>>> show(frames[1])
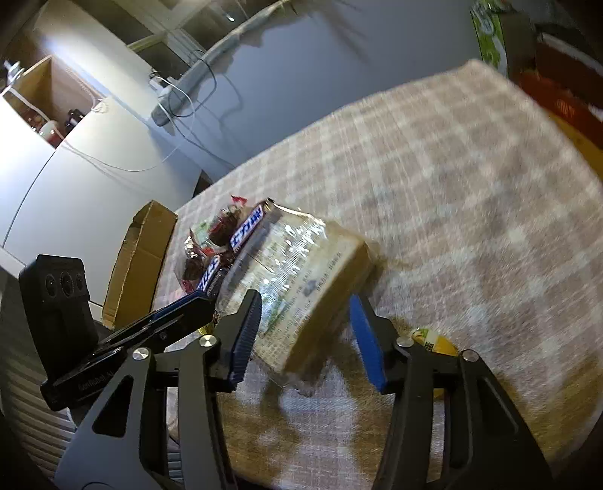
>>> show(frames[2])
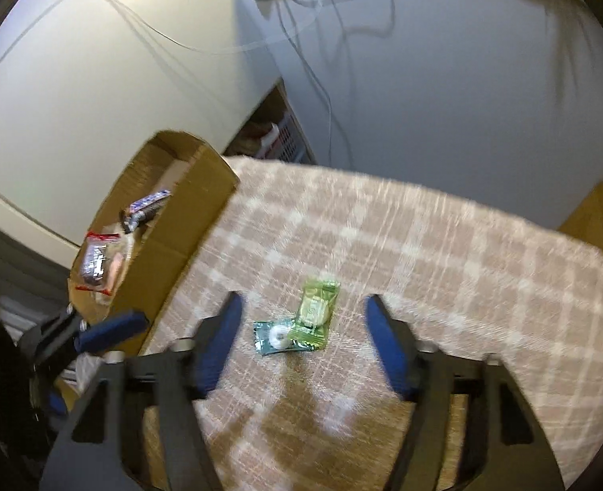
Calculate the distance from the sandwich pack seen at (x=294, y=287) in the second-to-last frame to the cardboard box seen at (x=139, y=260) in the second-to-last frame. Approx. 32.3 cm
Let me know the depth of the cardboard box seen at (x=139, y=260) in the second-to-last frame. Approx. 32.3 cm
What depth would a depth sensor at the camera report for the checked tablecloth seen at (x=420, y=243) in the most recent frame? Approx. 16.2 cm
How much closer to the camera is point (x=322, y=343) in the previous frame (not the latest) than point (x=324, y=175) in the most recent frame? 6.7 cm
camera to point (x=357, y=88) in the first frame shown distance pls Approx. 58.5 cm
